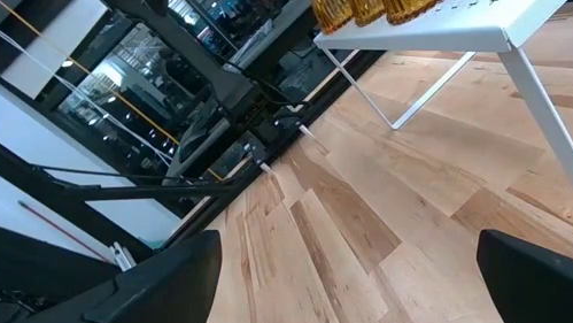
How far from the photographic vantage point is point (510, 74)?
0.160m

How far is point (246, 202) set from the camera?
0.719 meters

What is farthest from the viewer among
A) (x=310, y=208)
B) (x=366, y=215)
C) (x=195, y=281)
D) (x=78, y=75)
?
(x=78, y=75)

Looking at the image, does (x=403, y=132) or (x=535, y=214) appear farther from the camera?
(x=403, y=132)

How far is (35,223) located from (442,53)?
3.756 metres

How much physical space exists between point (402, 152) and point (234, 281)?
0.290 metres

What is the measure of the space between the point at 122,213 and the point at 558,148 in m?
3.471

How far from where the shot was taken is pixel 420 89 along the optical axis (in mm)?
515

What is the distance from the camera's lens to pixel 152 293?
71 mm

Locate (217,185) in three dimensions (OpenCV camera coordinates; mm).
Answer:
(-139, 51, 782)

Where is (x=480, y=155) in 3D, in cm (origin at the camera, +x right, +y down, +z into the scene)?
(18.0, -0.5, 33.0)

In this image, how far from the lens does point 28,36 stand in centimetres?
321.2

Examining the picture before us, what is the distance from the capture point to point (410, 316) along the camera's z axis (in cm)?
26.5

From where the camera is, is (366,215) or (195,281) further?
(366,215)

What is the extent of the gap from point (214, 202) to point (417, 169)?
50.6cm

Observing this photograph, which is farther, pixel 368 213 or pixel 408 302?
pixel 368 213

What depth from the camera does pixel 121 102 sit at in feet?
11.305

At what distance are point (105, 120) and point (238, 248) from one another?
3281 mm

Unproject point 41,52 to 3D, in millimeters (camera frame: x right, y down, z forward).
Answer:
(-1983, -883, 3262)

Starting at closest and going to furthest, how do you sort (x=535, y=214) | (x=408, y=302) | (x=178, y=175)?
(x=535, y=214) → (x=408, y=302) → (x=178, y=175)

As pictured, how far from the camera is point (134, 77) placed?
3.404m

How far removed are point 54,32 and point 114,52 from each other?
0.448 meters

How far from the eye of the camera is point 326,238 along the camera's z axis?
0.427 metres
